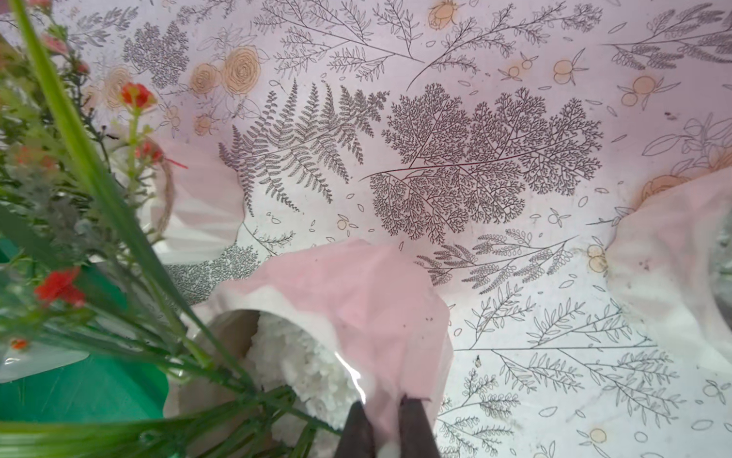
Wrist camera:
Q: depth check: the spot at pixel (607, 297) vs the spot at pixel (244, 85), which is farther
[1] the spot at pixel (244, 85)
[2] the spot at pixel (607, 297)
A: 1
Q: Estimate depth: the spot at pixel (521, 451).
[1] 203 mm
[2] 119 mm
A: 1
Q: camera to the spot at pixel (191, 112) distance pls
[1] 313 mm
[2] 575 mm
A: 1
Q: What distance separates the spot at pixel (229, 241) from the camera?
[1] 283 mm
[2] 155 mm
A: 1
